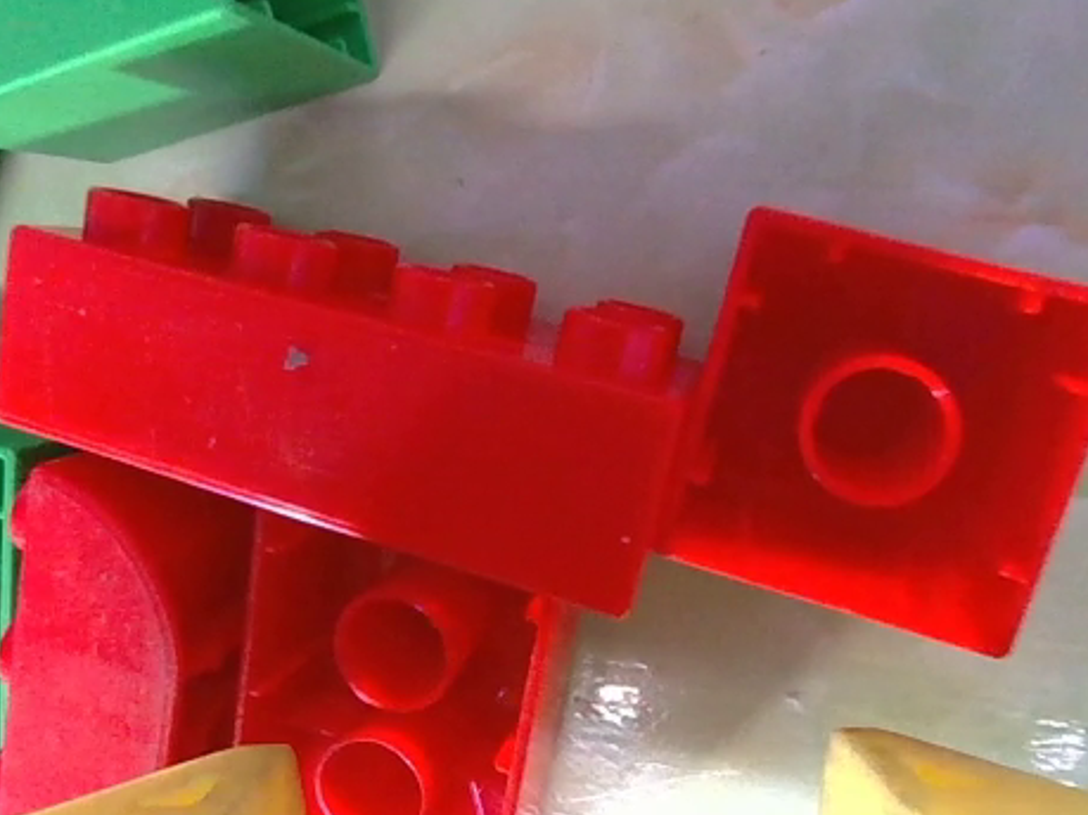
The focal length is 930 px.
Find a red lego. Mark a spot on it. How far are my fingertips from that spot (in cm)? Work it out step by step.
Where the fingertips would meet: pixel (562, 782), depth ≈ 9.3 cm
Red lego: pixel (873, 453), depth ≈ 8.2 cm
Forward = object depth - fingertip depth = 8.2 - 9.3 = -1.1 cm
Right of the fingertips ≈ 2.8 cm
Down from the fingertips ≈ -3.4 cm
Total distance = √(forward² + right² + down²) = √((-1.1)² + 2.8² + (-3.4)²) = 4.5 cm
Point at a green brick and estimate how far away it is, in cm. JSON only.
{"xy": [60, 3], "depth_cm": 7.9}
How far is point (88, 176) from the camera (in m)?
0.12
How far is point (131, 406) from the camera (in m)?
0.08
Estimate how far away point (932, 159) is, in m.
0.09
